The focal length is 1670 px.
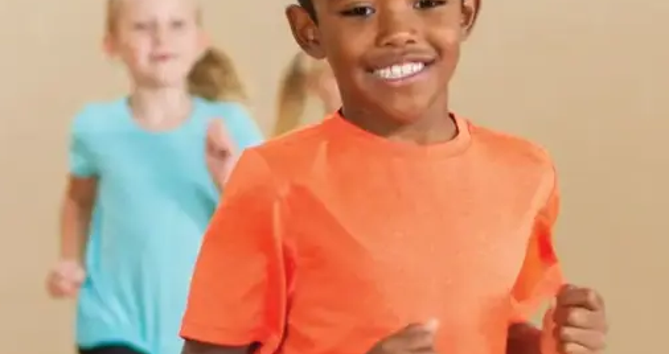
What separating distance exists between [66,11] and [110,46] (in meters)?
2.15

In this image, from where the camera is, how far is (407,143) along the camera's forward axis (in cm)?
185

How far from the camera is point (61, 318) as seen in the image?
626 cm

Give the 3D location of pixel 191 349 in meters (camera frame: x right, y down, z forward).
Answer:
(-0.16, 0.19, 1.81)

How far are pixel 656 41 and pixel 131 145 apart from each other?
3.21 metres

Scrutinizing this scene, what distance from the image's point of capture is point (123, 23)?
402 centimetres

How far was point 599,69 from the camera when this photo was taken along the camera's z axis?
6523mm

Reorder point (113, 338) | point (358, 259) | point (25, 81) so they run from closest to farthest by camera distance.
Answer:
point (358, 259) → point (113, 338) → point (25, 81)

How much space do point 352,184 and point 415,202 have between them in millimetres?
72

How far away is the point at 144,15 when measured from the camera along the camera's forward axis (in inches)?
157

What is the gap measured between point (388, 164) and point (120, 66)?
452 cm

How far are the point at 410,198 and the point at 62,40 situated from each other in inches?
178

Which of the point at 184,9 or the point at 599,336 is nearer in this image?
the point at 599,336

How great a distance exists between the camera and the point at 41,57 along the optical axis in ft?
20.2

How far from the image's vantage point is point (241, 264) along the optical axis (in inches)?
69.9

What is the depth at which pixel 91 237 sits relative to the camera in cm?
391

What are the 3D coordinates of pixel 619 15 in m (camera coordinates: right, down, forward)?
(1.11, -0.63, 6.54)

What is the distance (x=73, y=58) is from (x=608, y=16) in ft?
6.82

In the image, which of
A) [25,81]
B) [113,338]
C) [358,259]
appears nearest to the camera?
[358,259]

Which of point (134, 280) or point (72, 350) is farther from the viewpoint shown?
point (72, 350)

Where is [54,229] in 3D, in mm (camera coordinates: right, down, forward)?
(-1048, 196, 6225)

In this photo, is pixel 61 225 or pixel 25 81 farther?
pixel 25 81

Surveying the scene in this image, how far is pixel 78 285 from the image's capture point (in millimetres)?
3752
